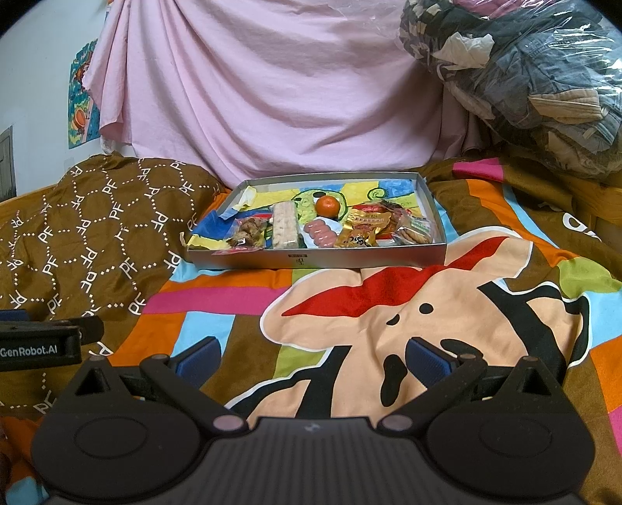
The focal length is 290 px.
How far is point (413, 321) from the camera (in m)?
0.252
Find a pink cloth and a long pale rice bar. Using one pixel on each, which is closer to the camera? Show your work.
Pink cloth: pixel (272, 89), depth ≈ 54.9 cm
Long pale rice bar: pixel (284, 230), depth ≈ 39.3 cm
Depths: 39.3 < 54.9
Closer: long pale rice bar
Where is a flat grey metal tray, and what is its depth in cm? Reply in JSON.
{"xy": [315, 259], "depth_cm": 35.5}
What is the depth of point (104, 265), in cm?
33.6
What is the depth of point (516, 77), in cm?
27.4
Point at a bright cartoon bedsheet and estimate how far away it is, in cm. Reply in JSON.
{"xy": [388, 310], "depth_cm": 28.8}
